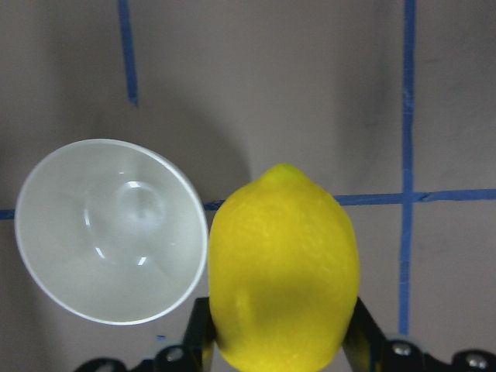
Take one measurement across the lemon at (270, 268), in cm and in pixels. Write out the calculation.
Physical span: about 5.9 cm
Edges: (208, 268), (358, 268)
Span in the image = 358 - 208 = 150 px
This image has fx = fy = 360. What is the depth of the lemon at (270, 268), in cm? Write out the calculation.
Depth = focal length * physical span / span in the image = 360 * 5.9 / 150 = 14.2 cm
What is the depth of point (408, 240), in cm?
34.0
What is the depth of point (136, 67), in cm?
31.8
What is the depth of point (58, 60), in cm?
31.9
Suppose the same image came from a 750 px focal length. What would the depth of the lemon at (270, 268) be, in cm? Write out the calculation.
Depth = focal length * physical span / span in the image = 750 * 5.9 / 150 = 29.5 cm
